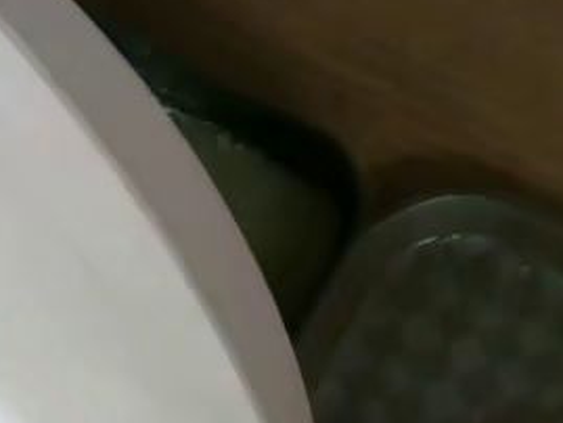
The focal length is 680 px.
- Looking at this photo, is pixel (507,352) or pixel (174,375) farther from where the picture was taken?
- Pixel (507,352).
- please estimate depth for pixel (530,373)
[inches]
- About 8.8 inches.
- distance from camera to pixel (421,208) in inches?
- About 9.4 inches.
- How far does the camera sit from pixel (388,202) in inches?
- About 9.6 inches.
- For this image, determine the depth of pixel (524,160). [inches]
- About 9.6 inches.
